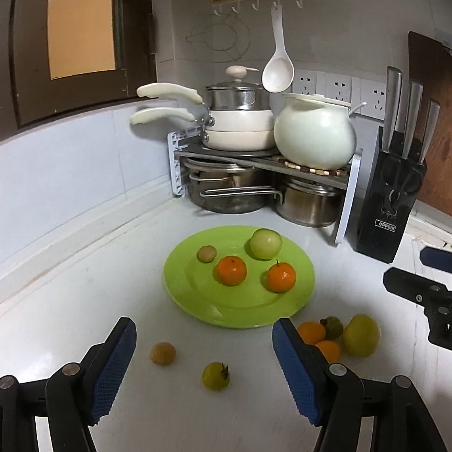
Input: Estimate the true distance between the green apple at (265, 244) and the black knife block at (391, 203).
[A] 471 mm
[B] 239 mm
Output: B
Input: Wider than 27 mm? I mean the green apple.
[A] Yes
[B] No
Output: A
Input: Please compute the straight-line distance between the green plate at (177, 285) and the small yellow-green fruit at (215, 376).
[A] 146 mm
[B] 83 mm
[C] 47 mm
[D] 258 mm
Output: A
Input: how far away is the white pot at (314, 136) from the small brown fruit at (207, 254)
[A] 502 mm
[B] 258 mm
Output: B
